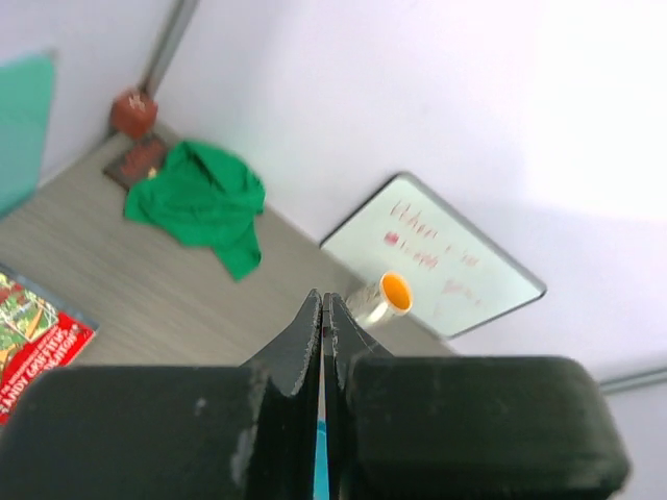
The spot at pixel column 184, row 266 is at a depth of 69.1 centimetres.
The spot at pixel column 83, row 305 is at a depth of 56.5 centimetres.
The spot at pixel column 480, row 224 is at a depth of 78.1 centimetres.
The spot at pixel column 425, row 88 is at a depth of 63.9 centimetres.
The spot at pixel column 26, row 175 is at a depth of 56.2 centimetres.
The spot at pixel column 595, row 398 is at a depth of 3.3 centimetres.
